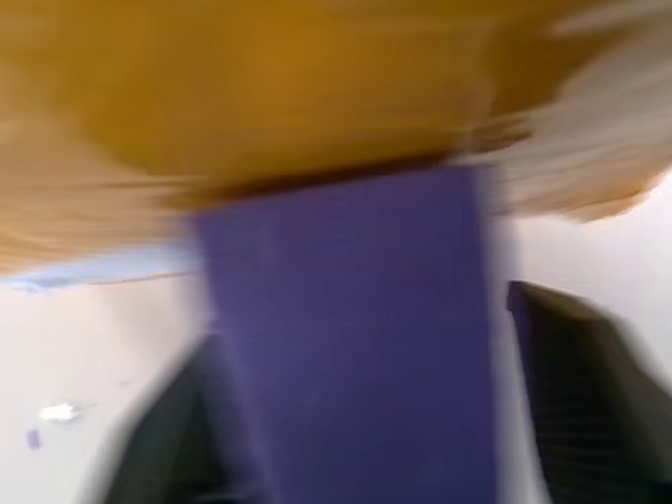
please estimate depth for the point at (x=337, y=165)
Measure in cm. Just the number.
6.0
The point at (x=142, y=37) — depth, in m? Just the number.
0.042
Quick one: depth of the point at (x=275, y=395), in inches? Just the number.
2.5
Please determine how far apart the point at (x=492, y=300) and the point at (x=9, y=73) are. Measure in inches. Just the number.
1.9
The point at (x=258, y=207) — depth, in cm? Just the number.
5.9
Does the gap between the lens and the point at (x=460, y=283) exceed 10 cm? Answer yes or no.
No
